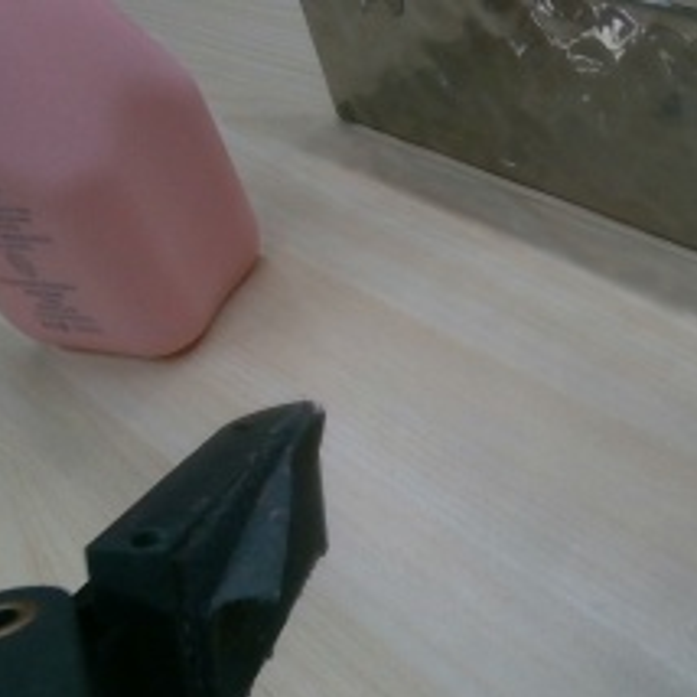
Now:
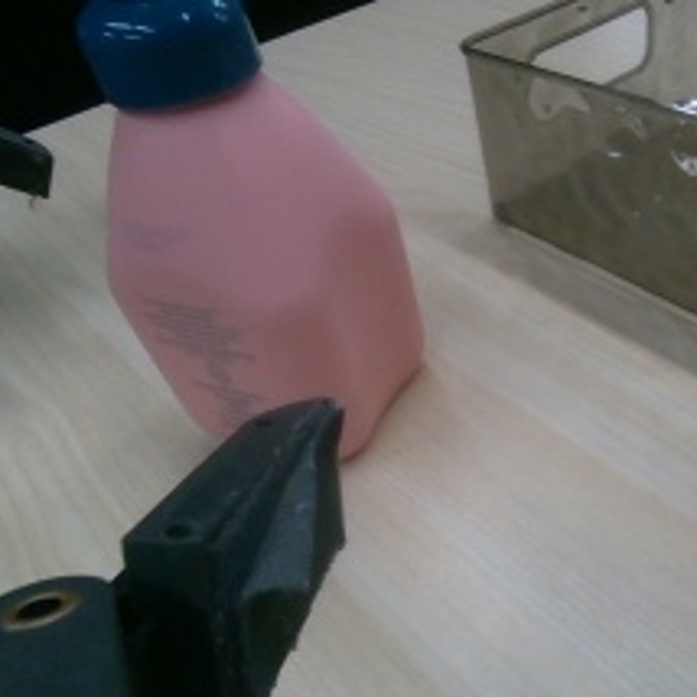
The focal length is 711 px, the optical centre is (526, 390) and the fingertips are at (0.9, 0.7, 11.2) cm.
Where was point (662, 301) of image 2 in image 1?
[501, 179]
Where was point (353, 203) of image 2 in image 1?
[139, 69]
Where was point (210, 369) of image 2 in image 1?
[10, 260]
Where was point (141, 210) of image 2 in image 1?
out of view
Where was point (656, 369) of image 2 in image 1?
[492, 242]
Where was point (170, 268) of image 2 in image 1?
out of view
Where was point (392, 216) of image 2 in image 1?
[195, 90]
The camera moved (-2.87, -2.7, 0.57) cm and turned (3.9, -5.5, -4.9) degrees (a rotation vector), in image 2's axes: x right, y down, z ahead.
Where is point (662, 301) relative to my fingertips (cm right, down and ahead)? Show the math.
Match in image 1: (501, 179)
Lens distortion: small
Without the rotation = (501, 179) rotated by (-3.9, 5.5, 4.9) degrees = (585, 232)
Parallax in x = 585 - 662 = -77 px
Pixels from centre = 585 - 526 = 59 px
Depth = (focal length × move right - pixels from centre × move ahead) / parallax = (711 × (-2.87) - 59 × 0.57) / (-77) = (-2040.57 - 33.63) / (-77) = -2074.2 / (-77) = 26.9 cm
Right of the camera = (x - centre x) × depth / focal length = (662 - 526) × 26.9 / 711 = 5.1 cm
Down from the camera = (y - centre y) × depth / focal length = (301 - 390) × 26.9 / 711 = -3.4 cm
Offset = (right, down, depth) - fingertips = (5.1, -3.4, 26.9) - (0.9, 0.7, 11.2) = (4.2, -4.1, 15.7) cm
Between the fingers? no
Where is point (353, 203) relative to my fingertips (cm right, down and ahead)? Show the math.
Match in image 1: (139, 69)
Lens distortion: small
Without the rotation = (139, 69) rotated by (-3.9, 5.5, 4.9) degrees = (257, 111)
Parallax in x = 257 - 353 = -96 px
Pixels from centre = 257 - 526 = -269 px
Depth = (focal length × move right - pixels from centre × move ahead) / parallax = (711 × (-2.87) - (-269) × 0.57) / (-96) = (-2040.57 - (-153.33)) / (-96) = -1887.24 / (-96) = 19.7 cm
Right of the camera = (x - centre x) × depth / focal length = (353 - 526) × 19.7 / 711 = -4.8 cm
Down from the camera = (y - centre y) × depth / focal length = (203 - 390) × 19.7 / 711 = -5.2 cm
Offset = (right, down, depth) - fingertips = (-4.8, -5.2, 19.7) - (0.9, 0.7, 11.2) = (-5.7, -5.9, 8.5) cm
Between the fingers? no
